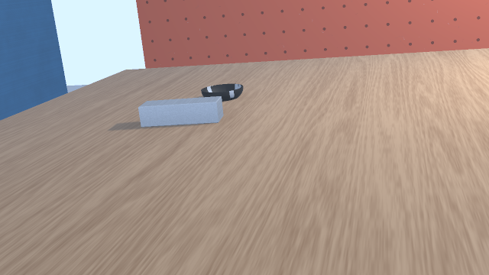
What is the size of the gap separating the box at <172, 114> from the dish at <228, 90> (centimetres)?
8.7cm

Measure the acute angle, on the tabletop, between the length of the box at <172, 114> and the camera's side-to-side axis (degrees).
8 degrees

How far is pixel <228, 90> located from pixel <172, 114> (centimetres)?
19.2cm

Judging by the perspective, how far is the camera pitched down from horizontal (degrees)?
16 degrees

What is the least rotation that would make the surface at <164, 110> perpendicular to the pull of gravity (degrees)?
90 degrees

